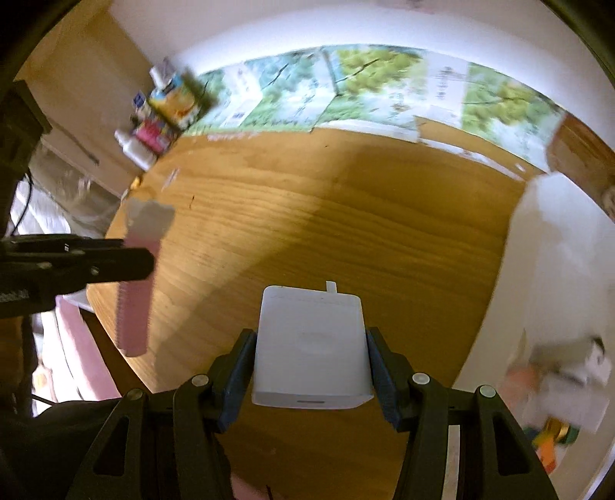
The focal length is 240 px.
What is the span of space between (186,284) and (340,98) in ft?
1.223

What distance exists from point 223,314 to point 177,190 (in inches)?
9.95

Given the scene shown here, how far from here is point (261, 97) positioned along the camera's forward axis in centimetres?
37.6

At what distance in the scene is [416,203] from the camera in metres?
0.232

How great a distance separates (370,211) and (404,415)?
214 mm

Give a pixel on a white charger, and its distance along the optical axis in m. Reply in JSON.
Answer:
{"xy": [312, 346], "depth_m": 0.100}

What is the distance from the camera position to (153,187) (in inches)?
15.31

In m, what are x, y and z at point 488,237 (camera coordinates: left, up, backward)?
(-0.188, 0.036, -0.199)

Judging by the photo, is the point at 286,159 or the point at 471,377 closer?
the point at 471,377

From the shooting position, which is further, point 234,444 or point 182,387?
point 234,444

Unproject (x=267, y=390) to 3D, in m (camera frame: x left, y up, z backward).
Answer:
(0.018, -0.047, -0.085)

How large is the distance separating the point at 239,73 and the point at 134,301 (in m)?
0.453

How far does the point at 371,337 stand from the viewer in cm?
10.4

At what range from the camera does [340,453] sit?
0.585 feet

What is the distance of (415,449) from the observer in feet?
0.149

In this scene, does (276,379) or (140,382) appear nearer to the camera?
(276,379)

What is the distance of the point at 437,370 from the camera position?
18.1cm

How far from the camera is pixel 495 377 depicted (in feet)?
0.457
